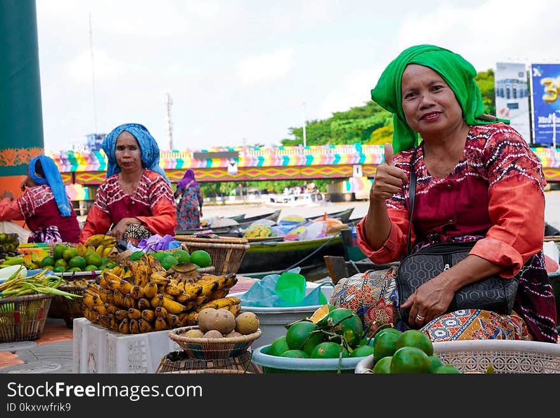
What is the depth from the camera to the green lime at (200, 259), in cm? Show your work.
Opposite edges: (190, 259), (211, 259)
Real size parallel to the image plane ≈ 11.0 cm
Size in the image = 211 - 190 = 21 px
Focal length ≈ 700 px
Distance = focal length × real size / size in the image = 700 × 11.0 / 21 = 366.7 cm
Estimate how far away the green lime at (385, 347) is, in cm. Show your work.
Opposite edges: (388, 328), (377, 362)
Real size parallel to the image plane ≈ 8.6 cm
Size in the image = √((388 - 377)² + (362 - 328)²) = 36 px
Distance = focal length × real size / size in the image = 700 × 8.6 / 36 = 167.2 cm
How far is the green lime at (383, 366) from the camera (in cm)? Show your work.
Opposite edges: (372, 368), (390, 368)
Real size parallel to the image plane ≈ 4.0 cm
Size in the image = 390 - 372 = 18 px
Distance = focal length × real size / size in the image = 700 × 4.0 / 18 = 155.6 cm
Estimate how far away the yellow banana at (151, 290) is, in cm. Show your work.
Opposite edges: (150, 281), (150, 298)
Real size parallel to the image plane ≈ 5.9 cm
Size in the image = 298 - 281 = 17 px
Distance = focal length × real size / size in the image = 700 × 5.9 / 17 = 242.9 cm
